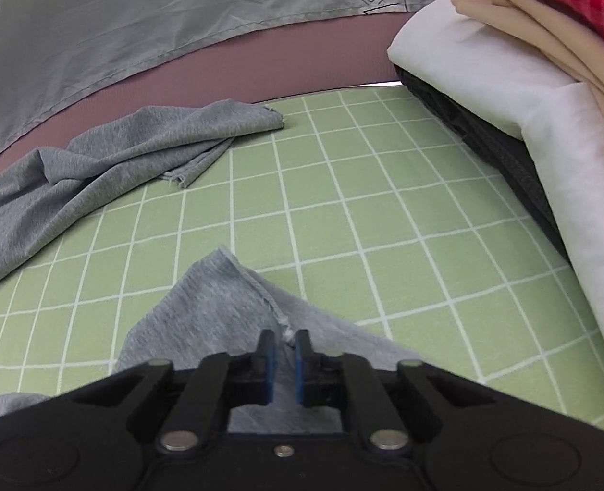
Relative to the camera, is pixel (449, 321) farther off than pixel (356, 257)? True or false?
false
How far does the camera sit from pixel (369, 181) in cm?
about 24.9 centimeters
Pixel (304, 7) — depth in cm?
about 31.4 centimeters
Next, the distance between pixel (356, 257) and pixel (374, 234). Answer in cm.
about 2.1 centimeters
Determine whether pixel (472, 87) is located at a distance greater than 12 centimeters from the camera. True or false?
true
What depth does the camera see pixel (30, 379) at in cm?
about 16.6 centimeters
